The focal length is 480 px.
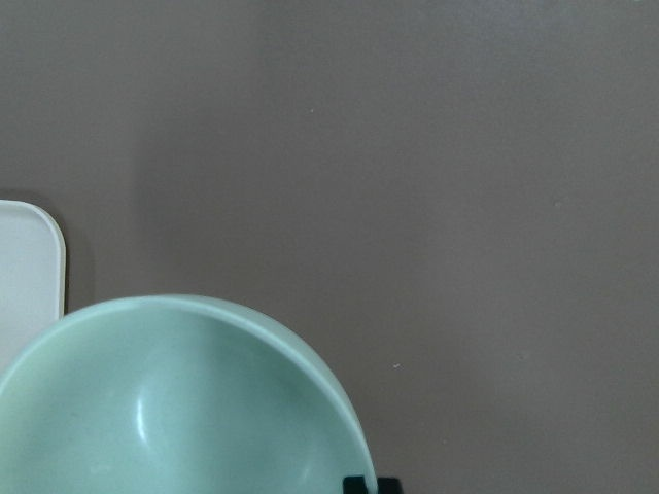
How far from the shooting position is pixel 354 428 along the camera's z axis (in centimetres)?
19.0

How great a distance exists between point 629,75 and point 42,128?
0.382 m

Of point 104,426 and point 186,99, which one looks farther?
point 186,99

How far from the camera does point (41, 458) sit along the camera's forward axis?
0.180 meters

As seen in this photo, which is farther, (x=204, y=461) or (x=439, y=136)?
(x=439, y=136)

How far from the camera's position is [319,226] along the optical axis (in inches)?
12.11

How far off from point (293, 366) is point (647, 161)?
0.765 ft

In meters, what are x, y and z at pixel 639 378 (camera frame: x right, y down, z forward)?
(0.184, 0.079, 0.281)

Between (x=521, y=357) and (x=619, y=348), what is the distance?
0.183 ft

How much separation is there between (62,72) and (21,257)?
0.135m

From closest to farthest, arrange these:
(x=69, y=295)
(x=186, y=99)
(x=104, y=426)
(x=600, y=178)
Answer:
(x=104, y=426) < (x=600, y=178) < (x=186, y=99) < (x=69, y=295)

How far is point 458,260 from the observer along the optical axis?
294mm

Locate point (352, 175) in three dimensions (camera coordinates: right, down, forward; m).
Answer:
(0.015, -0.044, 0.302)

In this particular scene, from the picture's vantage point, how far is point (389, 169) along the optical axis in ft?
0.977

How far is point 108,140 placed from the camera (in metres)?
0.328

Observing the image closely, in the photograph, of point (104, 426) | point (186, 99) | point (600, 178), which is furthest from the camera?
point (186, 99)

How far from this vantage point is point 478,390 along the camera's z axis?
0.976 feet

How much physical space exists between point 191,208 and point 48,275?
0.386 ft

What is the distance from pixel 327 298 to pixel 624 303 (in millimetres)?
178

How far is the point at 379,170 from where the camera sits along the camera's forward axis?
11.77 inches

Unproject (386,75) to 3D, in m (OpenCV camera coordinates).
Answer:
(0.035, -0.105, 0.294)

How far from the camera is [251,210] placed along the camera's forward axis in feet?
1.032

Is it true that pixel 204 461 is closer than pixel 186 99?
Yes
